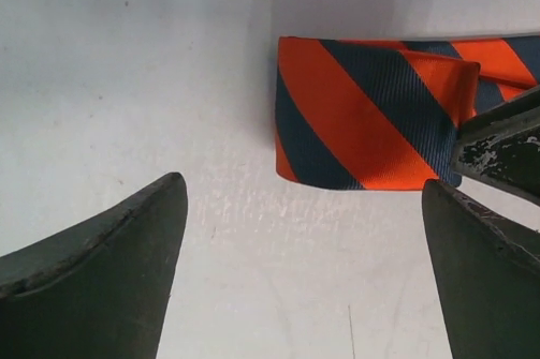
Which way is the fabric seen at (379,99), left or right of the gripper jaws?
Right for the fabric seen at (379,99).
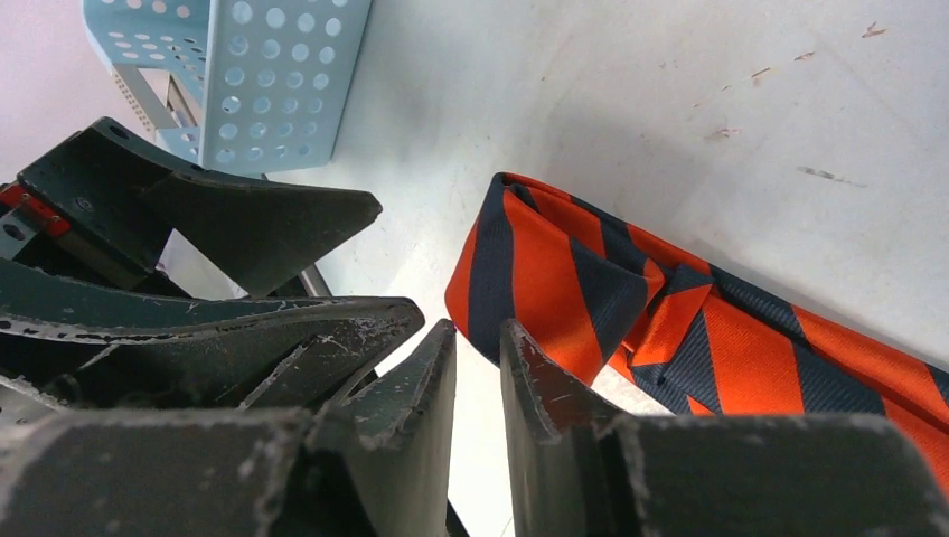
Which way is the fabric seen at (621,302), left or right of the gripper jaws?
Right for the fabric seen at (621,302).
